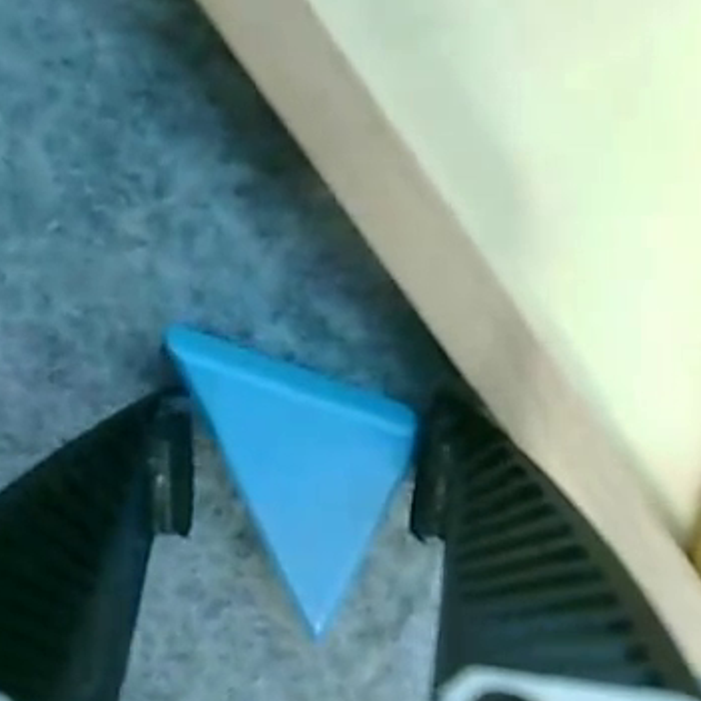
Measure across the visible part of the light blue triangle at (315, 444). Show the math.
Actual size ≈ 2.3 cm
Edge pixels: (238, 484), (399, 403)
Size in the image = √((399 − 238)² + (484 − 403)²) = 180 px
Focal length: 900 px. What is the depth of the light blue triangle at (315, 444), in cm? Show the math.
Distance from the camera = focal length × actual size ÷ size in the image = 900 × 2.3 ÷ 180 = 11.5 cm
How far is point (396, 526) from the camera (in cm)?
12.4
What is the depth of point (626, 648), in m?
0.081
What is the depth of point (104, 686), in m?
0.087
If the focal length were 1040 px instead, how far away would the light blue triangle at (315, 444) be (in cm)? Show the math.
Distance from the camera = focal length × actual size ÷ size in the image = 1040 × 2.3 ÷ 180 = 13.3 cm
